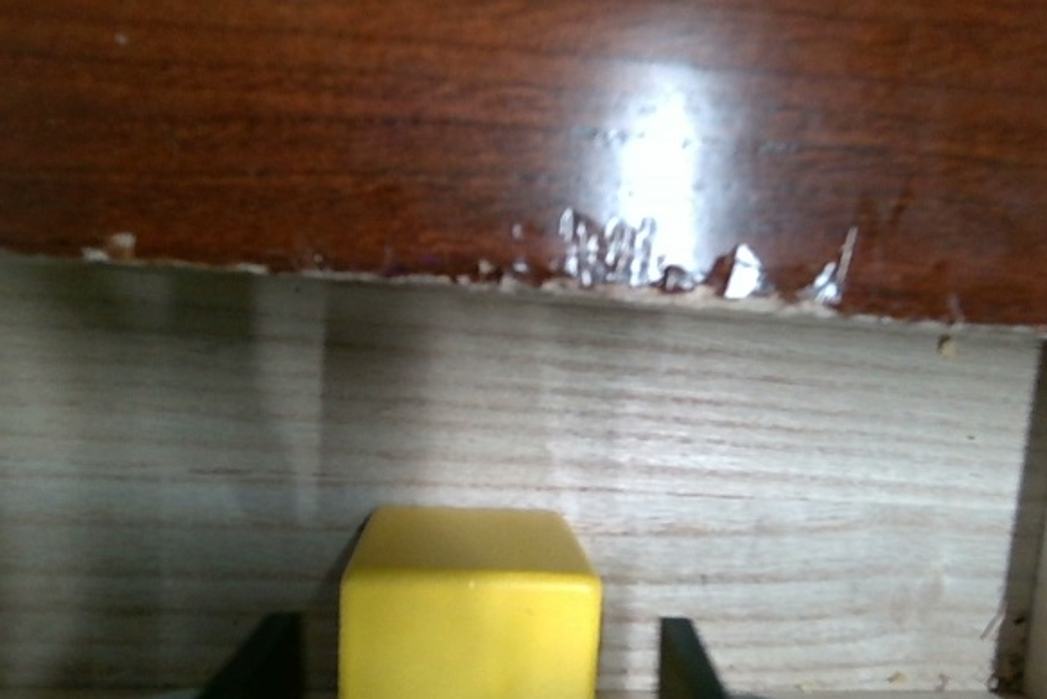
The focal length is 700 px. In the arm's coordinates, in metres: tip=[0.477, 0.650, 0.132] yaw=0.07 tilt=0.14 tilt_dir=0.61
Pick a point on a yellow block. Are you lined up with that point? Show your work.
Yellow block: at (469, 685)
Going straight down, the gripper lands at: (486, 642)
Offset right in the picture ≈ -0.005 m
Offset up in the picture ≈ 0.004 m
Picture right, in the arm's axes = (cos(yaw), sin(yaw)) = (cos(0.07), sin(0.07)) = (0.998, 0.070)
Picture up, in the arm's axes = (-sin(yaw), cos(yaw)) = (-0.070, 0.998)
Move = offset right × picture right + offset up × picture up = -0.005 × (0.998, 0.070) + 0.004 × (-0.070, 0.998) = (-0.005, 0.004) m
Goal = tip + move = (0.477, 0.650) + (-0.005, 0.004) = (0.472, 0.654) m
Distance to move = √((-0.005)² + 0.004²) = 0.006 m
Lined up (within 0.02 m)? 0.006 < 0.02, so yes
